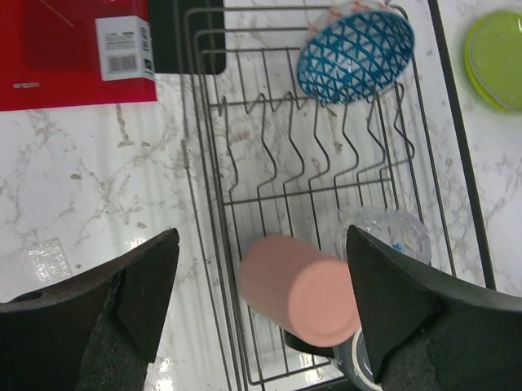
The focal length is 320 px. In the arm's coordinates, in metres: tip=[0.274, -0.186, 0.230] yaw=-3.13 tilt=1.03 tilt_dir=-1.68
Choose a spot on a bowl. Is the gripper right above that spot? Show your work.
Bowl: at (357, 54)
Going straight down, the gripper lands at: (226, 239)
Offset right in the picture ≈ 0.122 m
Offset up in the picture ≈ 0.185 m
Picture right, in the arm's axes = (cos(yaw), sin(yaw)) = (cos(-3.13), sin(-3.13)) = (-1.000, -0.012)
Picture up, in the arm's axes = (-sin(yaw), cos(yaw)) = (0.012, -1.000)
Move = offset right · picture right + offset up · picture up = 0.122 · (-1.000, -0.012) + 0.185 · (0.012, -1.000) = (-0.120, -0.186) m
Goal = tip + move = (0.274, -0.186) + (-0.120, -0.186) = (0.154, -0.372) m
Distance to move = √((-0.120)² + (-0.186)²) = 0.221 m
Lined up (within 0.02 m)? 0.221 ≥ 0.02, so no
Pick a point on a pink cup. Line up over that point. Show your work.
Pink cup: at (294, 284)
Going straight down, the gripper lands at: (226, 239)
Offset right in the picture ≈ 0.035 m
Offset up in the picture ≈ -0.031 m
Picture right, in the arm's axes = (cos(yaw), sin(yaw)) = (cos(-3.13), sin(-3.13)) = (-1.000, -0.012)
Picture up, in the arm's axes = (-sin(yaw), cos(yaw)) = (0.012, -1.000)
Move = offset right · picture right + offset up · picture up = 0.035 · (-1.000, -0.012) + (-0.031) · (0.012, -1.000) = (-0.035, 0.031) m
Goal = tip + move = (0.274, -0.186) + (-0.035, 0.031) = (0.239, -0.155) m
Distance to move = √((-0.035)² + 0.031²) = 0.047 m
Lined up before moving (within 0.02 m)? 0.047 ≥ 0.02, so no
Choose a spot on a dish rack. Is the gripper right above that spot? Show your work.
Dish rack: at (281, 159)
Going straight down, the gripper lands at: (226, 239)
Offset right in the picture ≈ 0.064 m
Offset up in the picture ≈ 0.095 m
Picture right, in the arm's axes = (cos(yaw), sin(yaw)) = (cos(-3.13), sin(-3.13)) = (-1.000, -0.012)
Picture up, in the arm's axes = (-sin(yaw), cos(yaw)) = (0.012, -1.000)
Move = offset right · picture right + offset up · picture up = 0.064 · (-1.000, -0.012) + 0.095 · (0.012, -1.000) = (-0.063, -0.096) m
Goal = tip + move = (0.274, -0.186) + (-0.063, -0.096) = (0.211, -0.282) m
Distance to move = √((-0.063)² + (-0.096)²) = 0.115 m
Lined up (within 0.02 m)? 0.115 ≥ 0.02, so no
